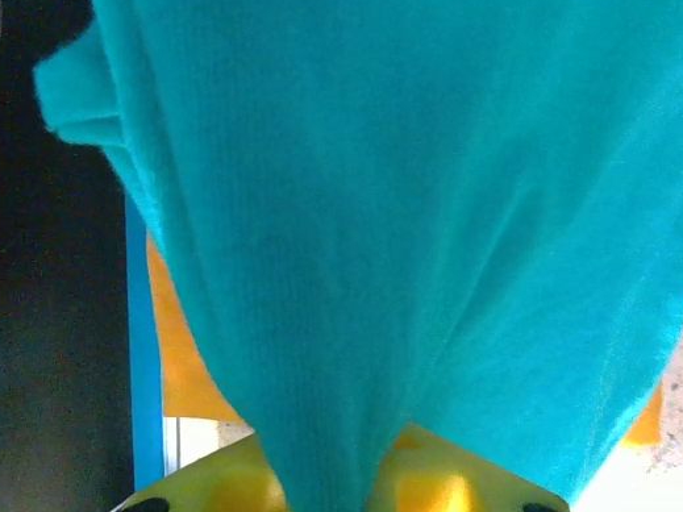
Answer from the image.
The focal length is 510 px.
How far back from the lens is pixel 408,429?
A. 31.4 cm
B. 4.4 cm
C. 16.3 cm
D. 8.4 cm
D
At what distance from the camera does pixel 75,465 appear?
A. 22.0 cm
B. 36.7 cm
B
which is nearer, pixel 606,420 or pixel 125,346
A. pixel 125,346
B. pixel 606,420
B
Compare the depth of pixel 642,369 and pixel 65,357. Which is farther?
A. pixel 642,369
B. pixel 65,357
B
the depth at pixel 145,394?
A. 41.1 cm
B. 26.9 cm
A
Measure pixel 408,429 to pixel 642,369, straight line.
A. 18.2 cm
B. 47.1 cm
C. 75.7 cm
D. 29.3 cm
A
